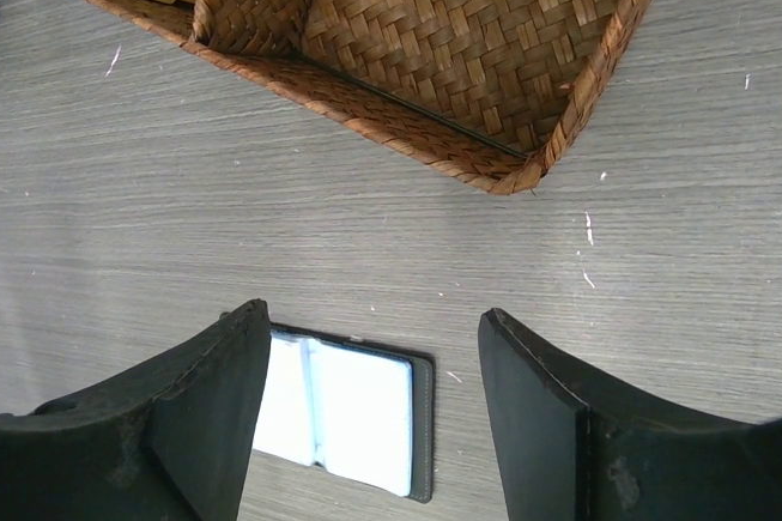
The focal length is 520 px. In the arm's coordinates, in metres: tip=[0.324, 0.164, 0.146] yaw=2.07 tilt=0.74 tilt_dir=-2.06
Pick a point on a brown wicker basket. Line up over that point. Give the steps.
Brown wicker basket: at (456, 59)
Going straight down, the gripper lands at: (493, 224)
Error right in the picture ≈ -0.022 m
Error up in the picture ≈ 0.079 m
Picture right, in the arm's axes = (cos(yaw), sin(yaw)) = (cos(2.07), sin(2.07)) = (-0.479, 0.878)
Picture up, in the arm's axes = (-sin(yaw), cos(yaw)) = (-0.878, -0.479)
Move = error right · picture right + error up · picture up = -0.022 · (-0.479, 0.878) + 0.079 · (-0.878, -0.479) = (-0.059, -0.057) m
Target = tip + move = (0.324, 0.164) + (-0.059, -0.057) = (0.265, 0.107) m
Distance to move = √((-0.059)² + (-0.057)²) = 0.082 m
Already lined up (within 0.02 m)? 0.082 ≥ 0.02, so no
